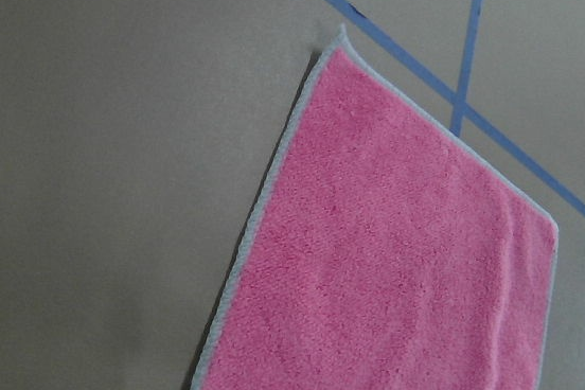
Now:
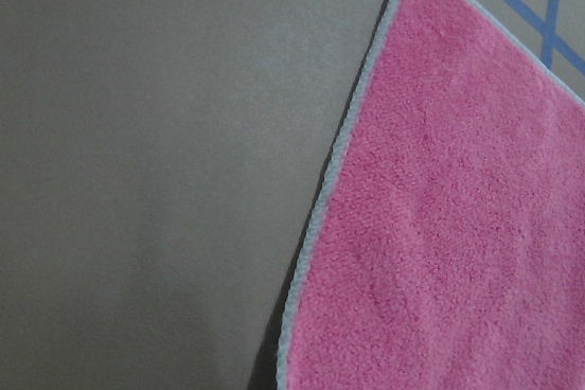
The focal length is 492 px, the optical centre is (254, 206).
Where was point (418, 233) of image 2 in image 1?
[324, 295]
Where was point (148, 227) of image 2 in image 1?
[74, 304]
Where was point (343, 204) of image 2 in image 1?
[255, 273]
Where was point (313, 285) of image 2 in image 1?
[223, 348]
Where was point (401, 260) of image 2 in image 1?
[305, 321]
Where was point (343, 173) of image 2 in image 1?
[255, 246]
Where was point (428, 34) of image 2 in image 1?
[340, 114]
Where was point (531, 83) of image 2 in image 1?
[437, 151]
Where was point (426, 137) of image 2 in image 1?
[334, 208]
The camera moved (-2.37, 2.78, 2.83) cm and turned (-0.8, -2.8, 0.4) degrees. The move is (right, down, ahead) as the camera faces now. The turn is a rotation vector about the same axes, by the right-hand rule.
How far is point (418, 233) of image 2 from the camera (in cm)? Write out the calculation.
Same point in image 1: (324, 295)
Lens distortion: small
With the camera's turn undone = (324, 295) rotated by (0.8, 2.8, -0.4) degrees = (349, 288)
Parallax in x = 349 − 418 = -69 px
Pixels from centre = 349 − 254 = 95 px
Depth = (focal length × move right − pixels from centre × move ahead) / parallax = (492 × (-2.37) − 95 × 2.83) / (-69) = (-1166.04 − 268.85) / (-69) = -1434.89 / (-69) = 20.8 cm
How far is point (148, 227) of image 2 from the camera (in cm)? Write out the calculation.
Same point in image 1: (74, 304)
Lens distortion: small
With the camera's turn undone = (74, 304) rotated by (0.8, 2.8, -0.4) degrees = (102, 296)
Parallax in y = 296 − 227 = 69 px
Pixels from centre = 296 − 206 = 90 px
Depth = (focal length × move down − pixels from centre × move ahead) / parallax = (492 × 2.78 − 90 × 2.83) / 69 = (1367.76 − 254.7) / 69 = 1113.06 / 69 = 16.1 cm
